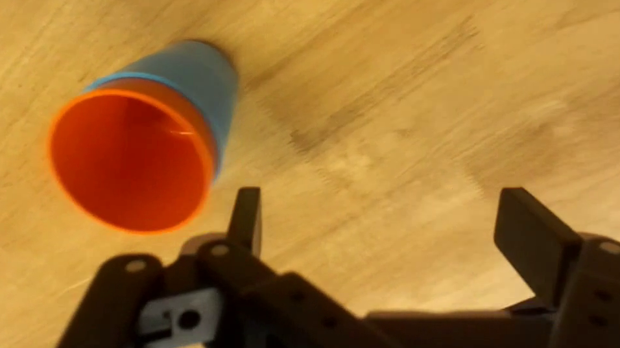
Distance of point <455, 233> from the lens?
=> 35.5 cm
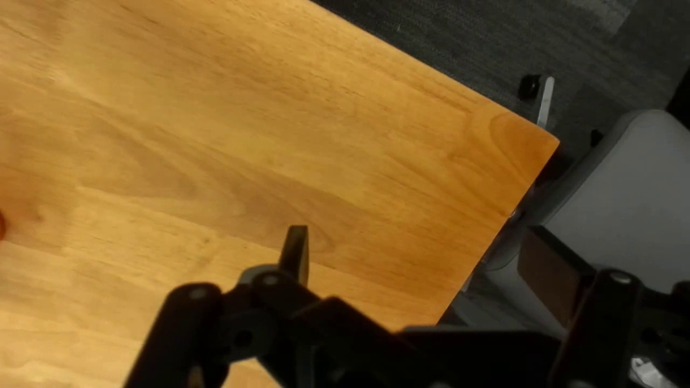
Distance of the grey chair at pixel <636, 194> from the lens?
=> 71.7 cm
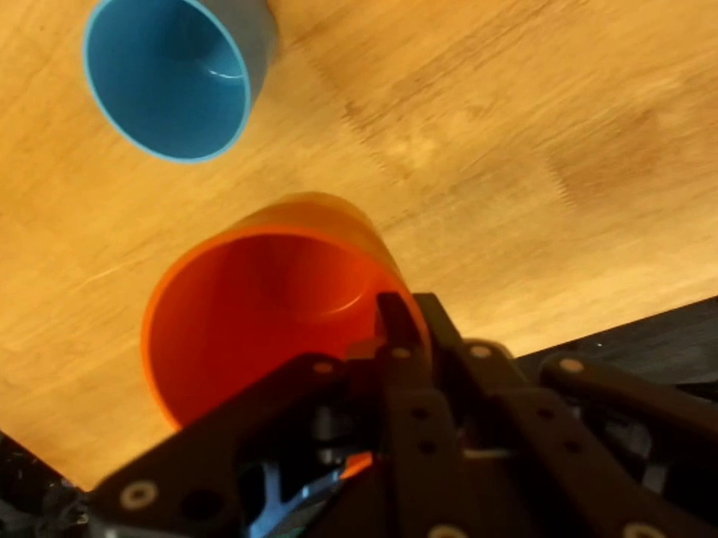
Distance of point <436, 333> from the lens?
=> 14.8 cm
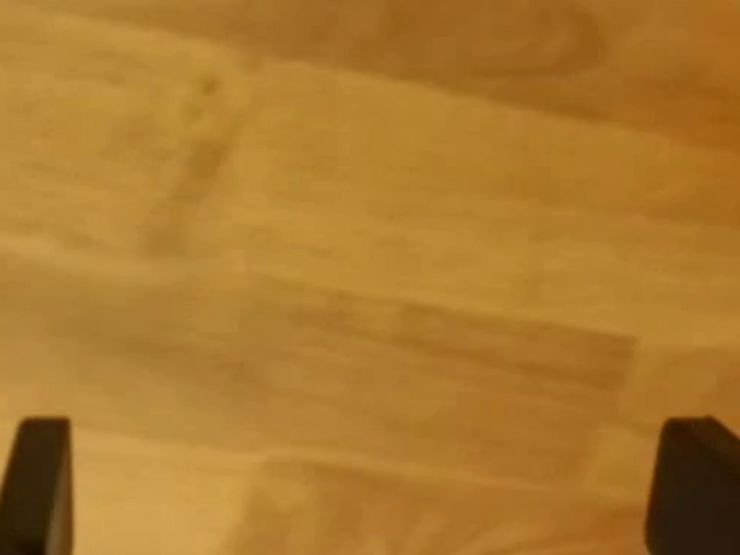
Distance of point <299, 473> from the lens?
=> 42.5 cm
